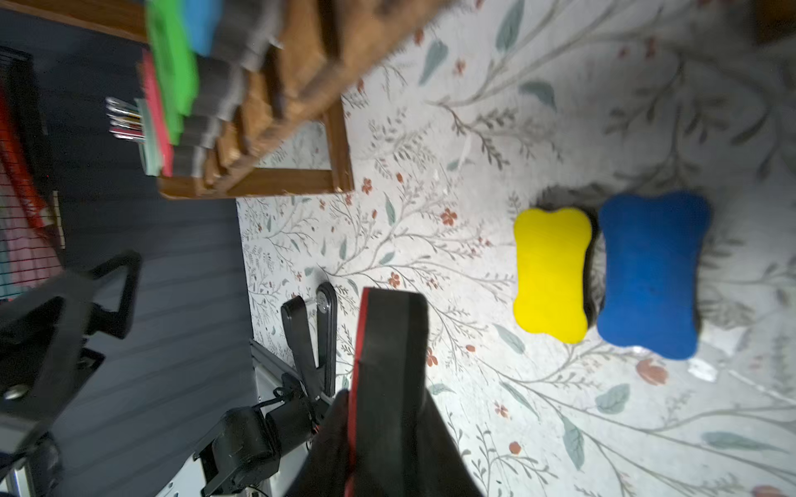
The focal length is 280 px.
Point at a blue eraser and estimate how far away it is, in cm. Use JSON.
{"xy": [653, 230], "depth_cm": 12.3}
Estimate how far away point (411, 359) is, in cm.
7.6
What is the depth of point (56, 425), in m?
0.482
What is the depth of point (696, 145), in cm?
12.6
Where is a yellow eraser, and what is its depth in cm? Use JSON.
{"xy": [551, 235], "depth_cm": 15.5}
